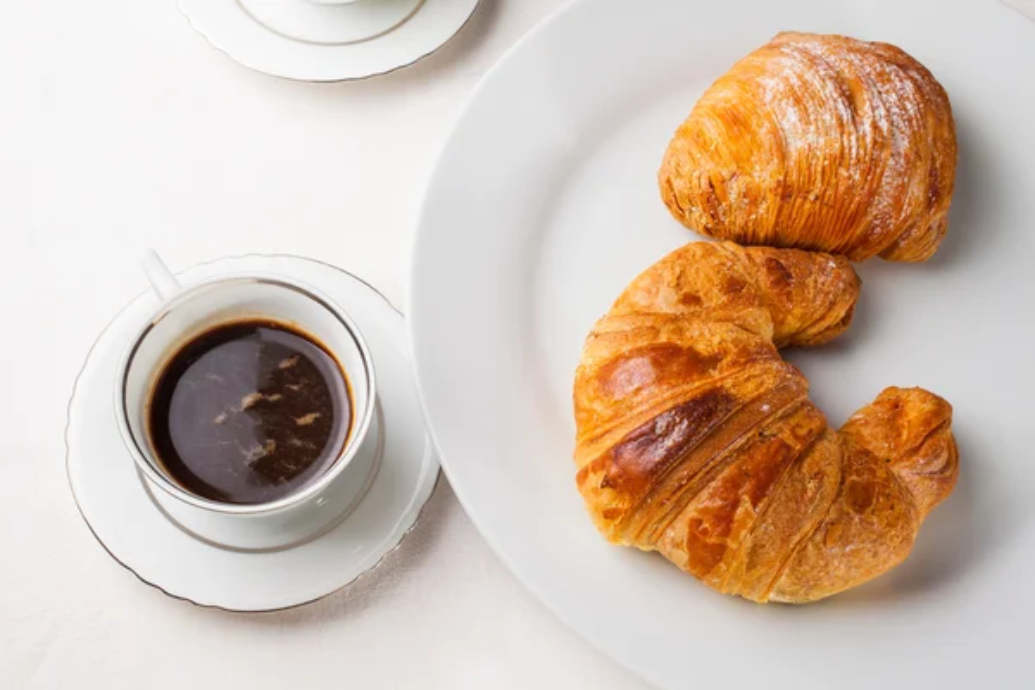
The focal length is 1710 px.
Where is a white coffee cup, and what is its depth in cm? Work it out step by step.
Location: (230, 309)
Edge pixels: (202, 282), (299, 540)
Apparent span = √((299 - 202)² + (540 - 282)²) = 276 px
Real span ≈ 9.4 cm
Depth = focal length × real span / apparent span = 1710 × 9.4 / 276 = 58.2 cm
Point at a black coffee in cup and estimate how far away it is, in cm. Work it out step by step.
Location: (249, 413)
Edge pixels: (150, 439), (347, 387)
Apparent span = √((347 - 150)² + (439 - 387)²) = 204 px
Real span ≈ 7.0 cm
Depth = focal length × real span / apparent span = 1710 × 7.0 / 204 = 58.7 cm
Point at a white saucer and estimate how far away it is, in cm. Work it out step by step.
Location: (252, 570)
Edge pixels: (80, 511), (421, 425)
Apparent span = √((421 - 80)² + (511 - 425)²) = 352 px
Real span ≈ 12.4 cm
Depth = focal length × real span / apparent span = 1710 × 12.4 / 352 = 60.2 cm
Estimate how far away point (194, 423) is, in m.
0.582
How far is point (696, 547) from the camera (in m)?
0.583
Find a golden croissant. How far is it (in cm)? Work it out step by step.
Location: (747, 428)
Edge pixels: (613, 307), (899, 559)
Apparent span = √((899 - 613)² + (559 - 307)²) = 381 px
Real span ≈ 13.2 cm
Depth = focal length × real span / apparent span = 1710 × 13.2 / 381 = 59.2 cm
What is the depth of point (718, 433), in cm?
58.9
